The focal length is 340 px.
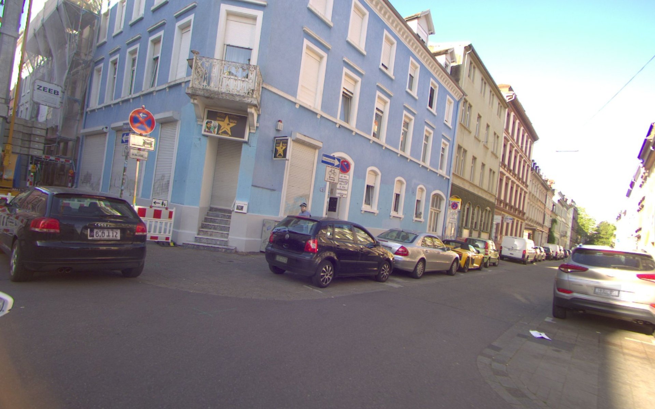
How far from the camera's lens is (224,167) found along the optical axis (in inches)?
458

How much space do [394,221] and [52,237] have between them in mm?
15092

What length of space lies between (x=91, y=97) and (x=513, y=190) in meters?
40.5

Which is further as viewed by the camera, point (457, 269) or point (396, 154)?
point (396, 154)

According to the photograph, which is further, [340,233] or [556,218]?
[556,218]

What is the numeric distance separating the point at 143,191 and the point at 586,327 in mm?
13543

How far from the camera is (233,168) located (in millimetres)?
11671

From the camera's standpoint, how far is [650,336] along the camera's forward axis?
6746 millimetres

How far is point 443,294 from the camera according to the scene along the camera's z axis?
8538mm

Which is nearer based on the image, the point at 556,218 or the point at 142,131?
the point at 142,131

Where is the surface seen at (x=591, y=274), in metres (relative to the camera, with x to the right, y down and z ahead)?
(5.09, 1.13, 6.52)

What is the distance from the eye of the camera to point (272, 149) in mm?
11070

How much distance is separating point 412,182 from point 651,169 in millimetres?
36400

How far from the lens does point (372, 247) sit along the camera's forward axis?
8.48 m

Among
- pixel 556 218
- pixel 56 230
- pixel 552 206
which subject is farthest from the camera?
pixel 556 218

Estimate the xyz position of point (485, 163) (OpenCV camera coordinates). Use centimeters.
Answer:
(1375, -427, 2964)

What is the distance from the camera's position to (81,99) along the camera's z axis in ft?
57.2

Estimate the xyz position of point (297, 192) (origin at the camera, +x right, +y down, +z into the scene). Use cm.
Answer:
(-114, -73, 1209)

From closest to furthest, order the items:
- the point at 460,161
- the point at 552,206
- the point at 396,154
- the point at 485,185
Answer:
the point at 396,154
the point at 460,161
the point at 485,185
the point at 552,206

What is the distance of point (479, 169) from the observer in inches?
1123

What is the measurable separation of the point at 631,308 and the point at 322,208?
9401 mm

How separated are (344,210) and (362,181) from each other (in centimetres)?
167

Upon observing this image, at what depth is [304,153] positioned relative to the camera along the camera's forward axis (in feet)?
40.0
